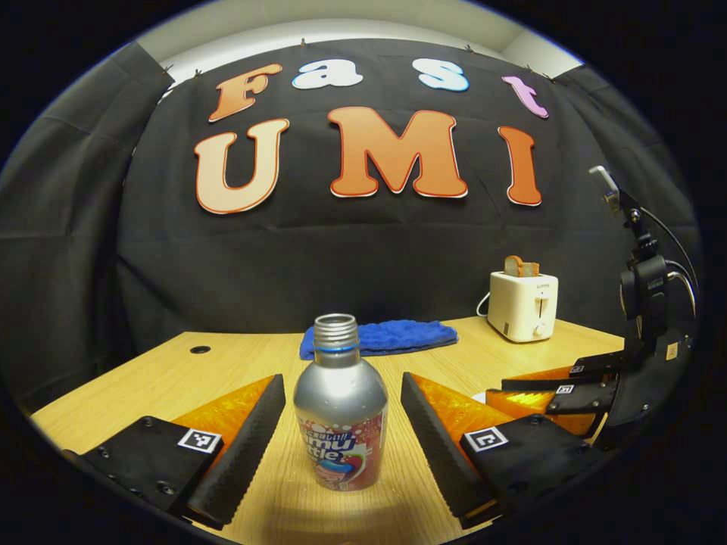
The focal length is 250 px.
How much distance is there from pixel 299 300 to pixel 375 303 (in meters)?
0.193

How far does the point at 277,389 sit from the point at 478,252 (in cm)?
60.3

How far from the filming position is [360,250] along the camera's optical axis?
22.35 inches

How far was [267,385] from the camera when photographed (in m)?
0.119

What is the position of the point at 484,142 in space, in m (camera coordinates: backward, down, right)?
(-0.525, -0.408, 0.349)

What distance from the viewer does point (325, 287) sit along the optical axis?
0.587m

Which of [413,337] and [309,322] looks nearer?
[413,337]

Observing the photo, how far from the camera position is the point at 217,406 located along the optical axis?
0.284ft

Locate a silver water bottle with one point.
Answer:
[341, 409]

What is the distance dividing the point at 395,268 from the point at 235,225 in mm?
419

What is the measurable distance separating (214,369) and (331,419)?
0.392m

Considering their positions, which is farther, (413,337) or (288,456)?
(413,337)

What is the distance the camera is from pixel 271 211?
1.762ft

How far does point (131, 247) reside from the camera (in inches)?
19.43

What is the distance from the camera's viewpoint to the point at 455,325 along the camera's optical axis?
1.963ft

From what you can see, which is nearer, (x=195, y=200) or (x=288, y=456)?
(x=288, y=456)

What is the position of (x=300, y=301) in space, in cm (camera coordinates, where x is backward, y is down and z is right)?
(-59.1, 8.4, -15.9)

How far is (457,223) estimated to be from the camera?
1.849 feet
